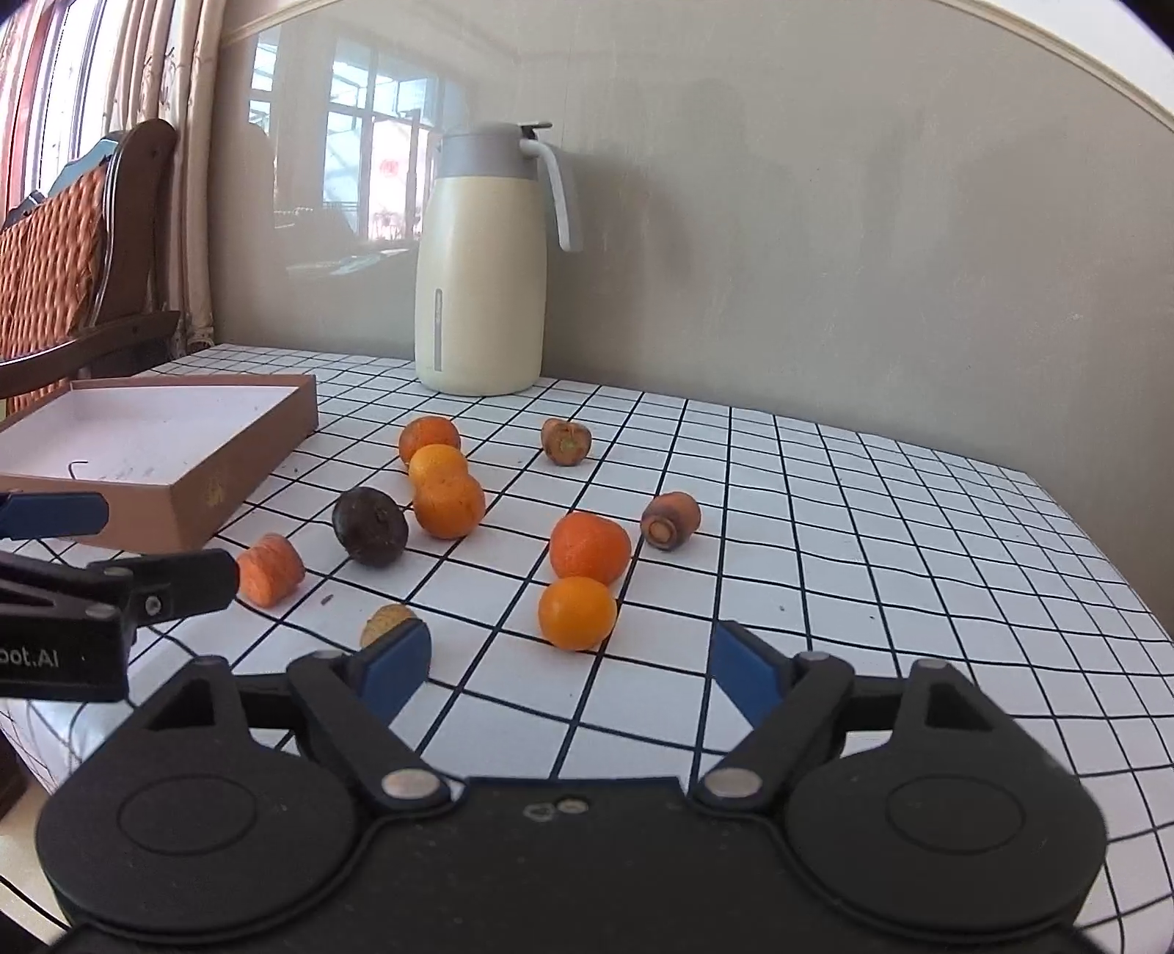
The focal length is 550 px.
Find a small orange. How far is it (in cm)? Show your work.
Location: (577, 607)
Opposite edges: (538, 613), (617, 613)
Size in the image = 617 - 538 = 79 px
Physical size ≈ 3.2 cm
Distance from the camera = focal length × physical size / size in the image = 550 × 3.2 / 79 = 22.3 cm
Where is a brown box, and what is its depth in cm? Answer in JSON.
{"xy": [173, 452], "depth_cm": 36.1}
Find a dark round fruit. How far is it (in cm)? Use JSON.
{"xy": [368, 521], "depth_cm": 25.7}
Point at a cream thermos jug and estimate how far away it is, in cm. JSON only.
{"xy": [483, 243], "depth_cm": 45.8}
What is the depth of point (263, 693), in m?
0.076
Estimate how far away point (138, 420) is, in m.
0.411
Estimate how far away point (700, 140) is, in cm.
47.7
